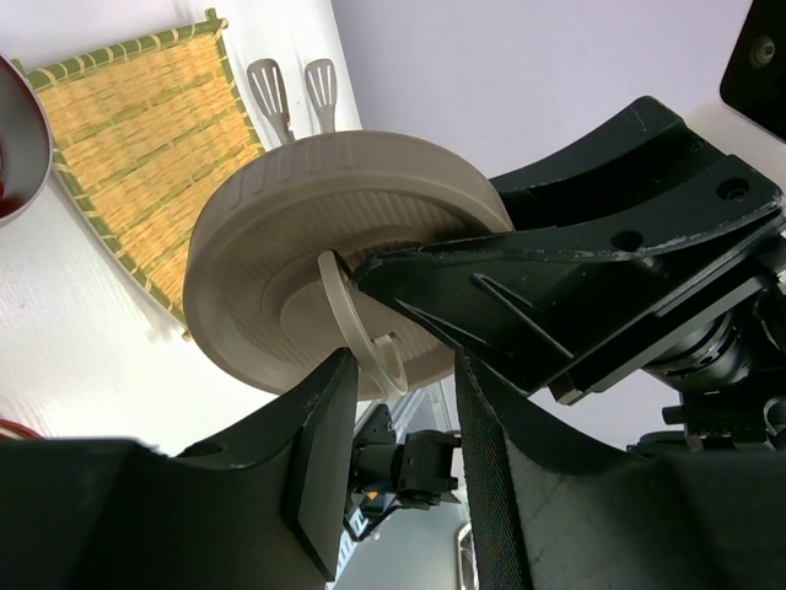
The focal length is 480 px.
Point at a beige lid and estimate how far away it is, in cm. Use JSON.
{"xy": [359, 196], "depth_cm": 13.2}
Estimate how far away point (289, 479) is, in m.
0.069
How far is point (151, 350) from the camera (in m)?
0.381
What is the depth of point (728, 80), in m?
0.172
